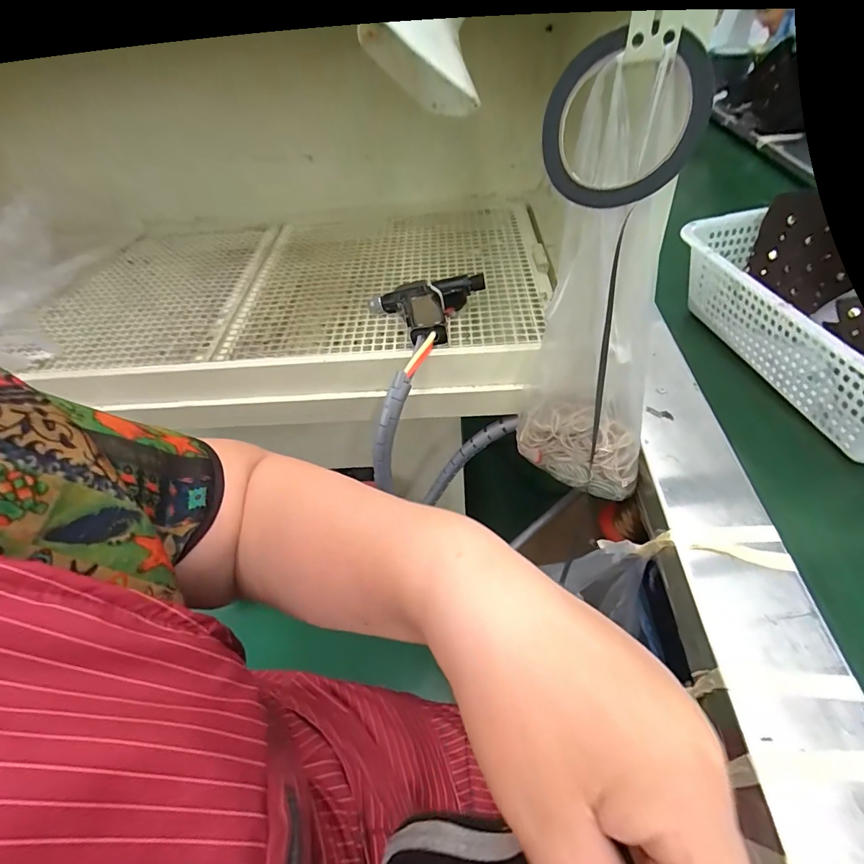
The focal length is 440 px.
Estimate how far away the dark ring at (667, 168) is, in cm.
32.1
